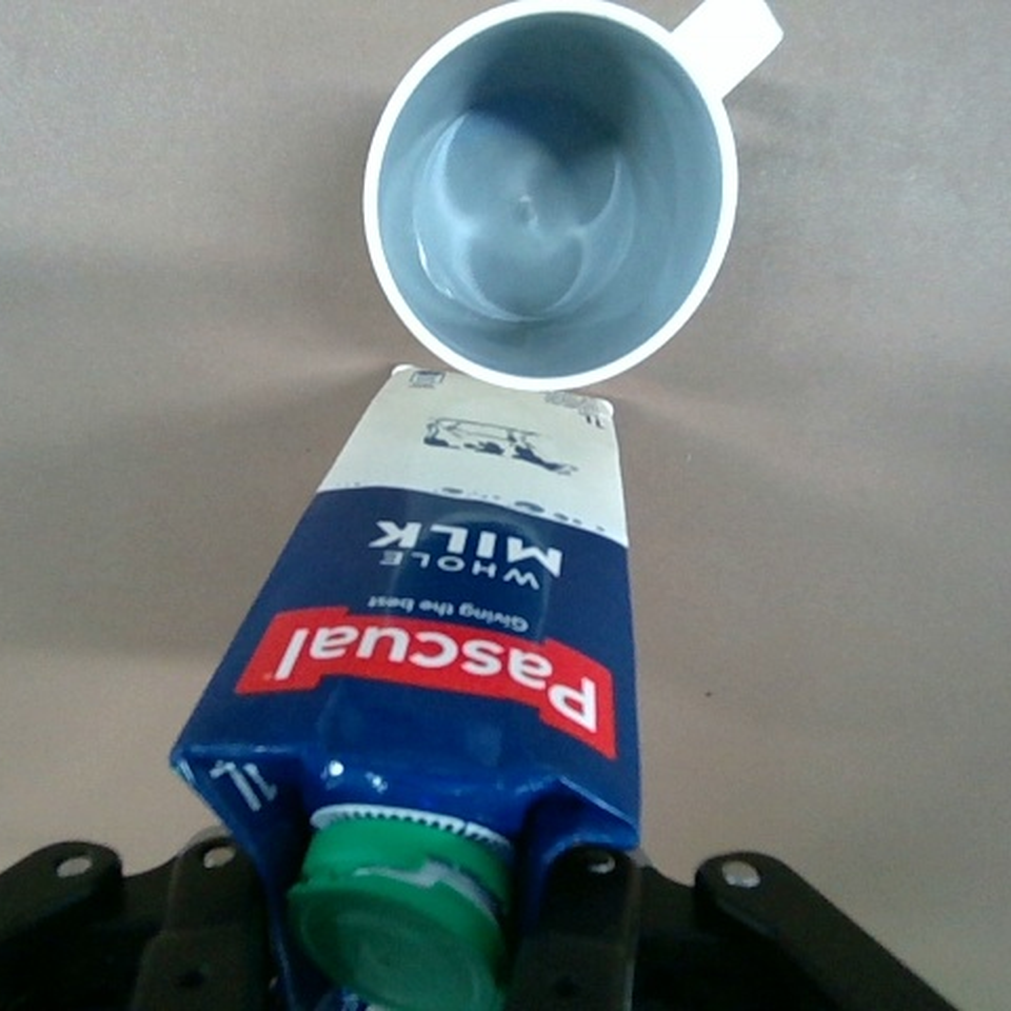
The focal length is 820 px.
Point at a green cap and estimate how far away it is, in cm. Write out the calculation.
Pixel: (401, 906)
Edge pixels: (289, 914), (502, 914)
Size in pixels = 502 - 289 = 213 px
Physical size ≈ 2.7 cm
Distance from the camera = focal length · physical size / size in pixels = 820 · 2.7 / 213 = 10.4 cm
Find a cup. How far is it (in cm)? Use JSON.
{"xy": [550, 192], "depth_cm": 26.0}
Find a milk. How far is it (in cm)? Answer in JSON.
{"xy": [441, 632], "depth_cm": 11.9}
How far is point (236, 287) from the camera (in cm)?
27.3
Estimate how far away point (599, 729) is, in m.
0.113
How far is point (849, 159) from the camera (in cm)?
25.8
